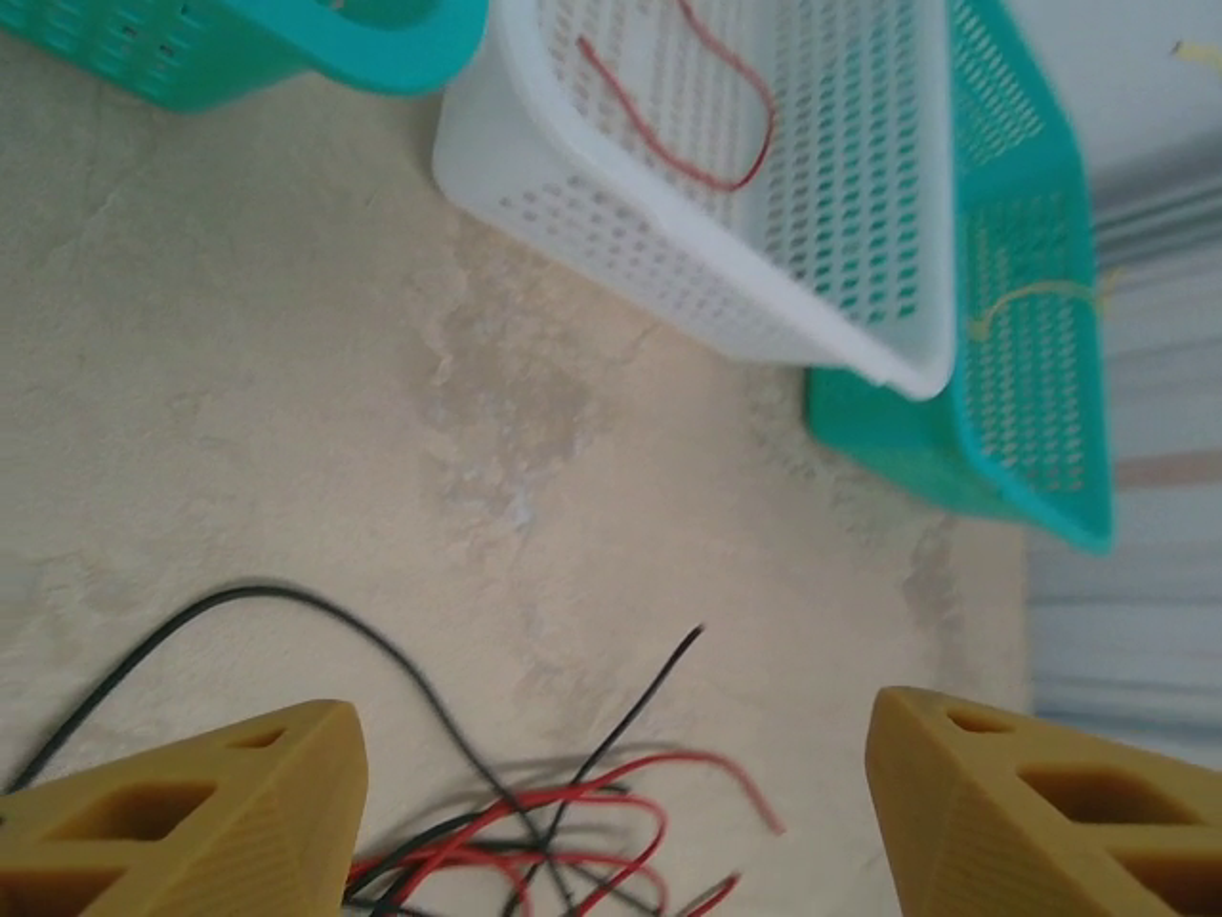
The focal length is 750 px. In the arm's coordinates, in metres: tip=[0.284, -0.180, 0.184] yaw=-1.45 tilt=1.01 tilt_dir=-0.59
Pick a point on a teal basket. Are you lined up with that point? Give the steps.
Teal basket: pixel (188, 56)
Spot straight below the gripper: (176, 673)
Gap right in the image ≈ -0.034 m
Gap up in the image ≈ 0.149 m
Image right, in the arm's axes = (cos(yaw), sin(yaw)) = (cos(-1.45), sin(-1.45)) = (0.121, -0.993)
Image up, in the arm's axes = (-sin(yaw), cos(yaw)) = (0.993, 0.121)
Move = gap right × image right + gap up × image up = -0.034 × (0.121, -0.993) + 0.149 × (0.993, 0.121) = (0.144, 0.052) m
New position = tip + move = (0.284, -0.180) + (0.144, 0.052) = (0.428, -0.128) m
Distance to move = √(0.144² + 0.052²) = 0.153 m
Lined up (within 0.02 m)? 0.153 ≥ 0.02, so no
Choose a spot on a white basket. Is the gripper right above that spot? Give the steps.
White basket: pixel (821, 266)
Spot straight below the gripper: (176, 673)
Gap right in the image ≈ 0.263 m
Gap up in the image ≈ 0.202 m
Image right, in the arm's axes = (cos(yaw), sin(yaw)) = (cos(-1.45), sin(-1.45)) = (0.121, -0.993)
Image up, in the arm's axes = (-sin(yaw), cos(yaw)) = (0.993, 0.121)
Move = gap right × image right + gap up × image up = 0.263 × (0.121, -0.993) + 0.202 × (0.993, 0.121) = (0.232, -0.237) m
New position = tip + move = (0.284, -0.180) + (0.232, -0.237) = (0.516, -0.417) m
Distance to move = √(0.232² + (-0.237)²) = 0.332 m
Lined up (within 0.02 m)? 0.332 ≥ 0.02, so no
